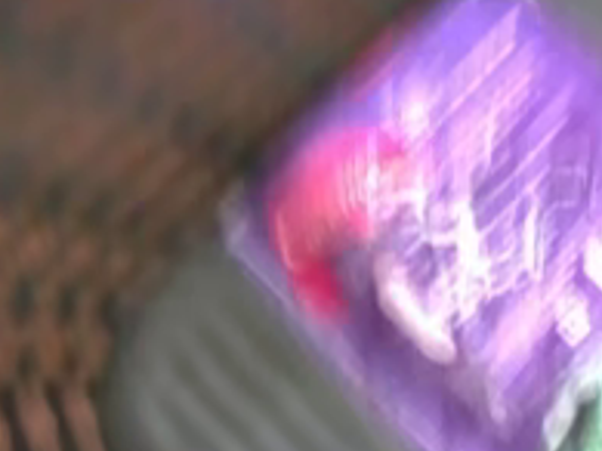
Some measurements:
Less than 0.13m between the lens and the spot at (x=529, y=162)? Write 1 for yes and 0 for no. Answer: 0
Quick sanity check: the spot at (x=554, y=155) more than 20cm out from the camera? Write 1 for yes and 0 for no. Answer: 1
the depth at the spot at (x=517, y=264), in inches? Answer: 12.7in.
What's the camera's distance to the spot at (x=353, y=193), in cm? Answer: Roughly 33.4cm from the viewpoint.
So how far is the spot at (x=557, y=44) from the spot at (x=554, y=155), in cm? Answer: Around 3.8cm.
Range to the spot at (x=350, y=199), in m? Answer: About 0.335m from the camera.
